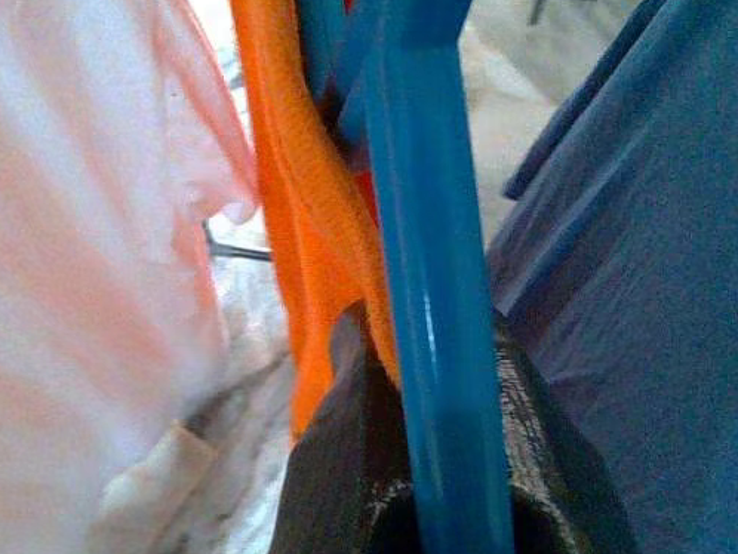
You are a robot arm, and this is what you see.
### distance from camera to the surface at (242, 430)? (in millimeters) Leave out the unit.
768

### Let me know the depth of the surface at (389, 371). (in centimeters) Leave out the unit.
7.1

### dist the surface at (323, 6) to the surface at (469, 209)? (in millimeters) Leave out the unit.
41

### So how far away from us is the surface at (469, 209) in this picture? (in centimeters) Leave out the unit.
6.0

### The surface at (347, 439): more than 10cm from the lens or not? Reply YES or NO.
NO

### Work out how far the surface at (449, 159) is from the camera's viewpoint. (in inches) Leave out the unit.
2.4

